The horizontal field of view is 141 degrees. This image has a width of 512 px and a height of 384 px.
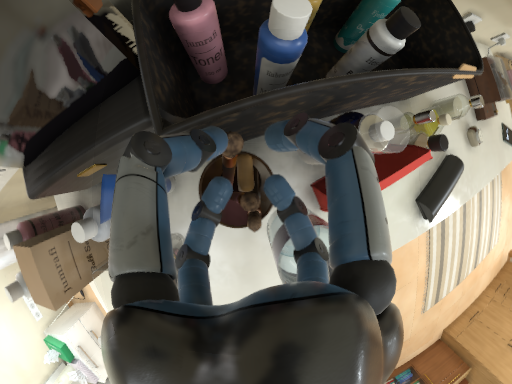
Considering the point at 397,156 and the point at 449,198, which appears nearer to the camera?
the point at 397,156

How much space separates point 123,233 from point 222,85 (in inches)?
12.66

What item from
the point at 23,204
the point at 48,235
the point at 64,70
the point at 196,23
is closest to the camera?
the point at 64,70

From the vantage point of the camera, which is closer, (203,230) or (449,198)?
(203,230)

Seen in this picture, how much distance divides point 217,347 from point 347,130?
75mm

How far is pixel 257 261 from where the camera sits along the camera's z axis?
352 mm

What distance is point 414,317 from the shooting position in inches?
53.66

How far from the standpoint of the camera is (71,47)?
8.1cm

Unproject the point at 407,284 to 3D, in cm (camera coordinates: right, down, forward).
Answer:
(126.1, 77.0, 129.2)

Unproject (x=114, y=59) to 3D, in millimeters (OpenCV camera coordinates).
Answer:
(-120, -112, 122)

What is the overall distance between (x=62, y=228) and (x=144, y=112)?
9.15 inches

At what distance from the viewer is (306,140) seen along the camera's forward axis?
8.8 cm

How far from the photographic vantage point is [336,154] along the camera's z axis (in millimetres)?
68

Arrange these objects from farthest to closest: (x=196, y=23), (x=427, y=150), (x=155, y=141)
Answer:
(x=427, y=150)
(x=196, y=23)
(x=155, y=141)

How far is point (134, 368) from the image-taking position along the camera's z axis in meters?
0.024

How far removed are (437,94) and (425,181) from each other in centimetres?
22.3

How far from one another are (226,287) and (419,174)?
456 millimetres

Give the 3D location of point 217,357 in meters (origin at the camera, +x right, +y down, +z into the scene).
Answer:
(-0.006, 0.027, 0.026)

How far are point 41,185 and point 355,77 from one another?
1.201 ft

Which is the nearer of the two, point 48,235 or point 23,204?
point 48,235

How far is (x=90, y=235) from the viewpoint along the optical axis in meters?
0.190

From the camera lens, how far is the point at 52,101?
0.111m

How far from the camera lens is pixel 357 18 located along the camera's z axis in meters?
0.207
